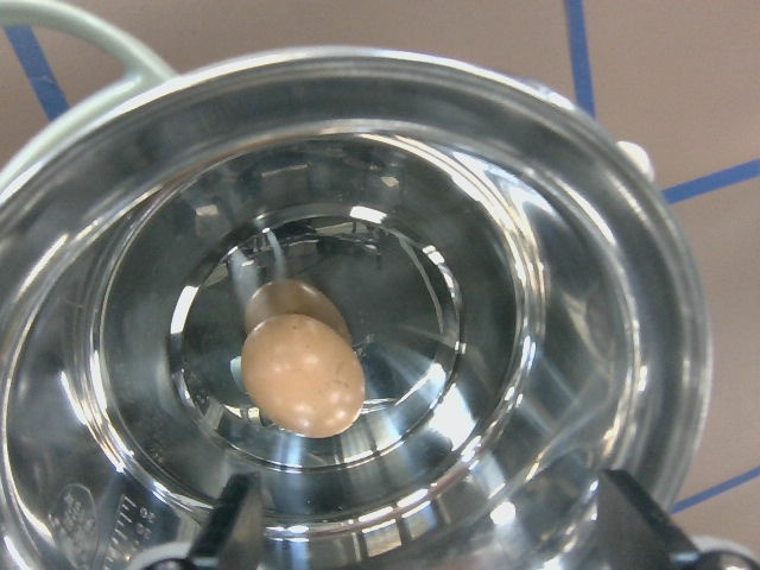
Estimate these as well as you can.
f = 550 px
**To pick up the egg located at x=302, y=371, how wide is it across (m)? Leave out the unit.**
0.055

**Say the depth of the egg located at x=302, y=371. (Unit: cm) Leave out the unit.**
21.8

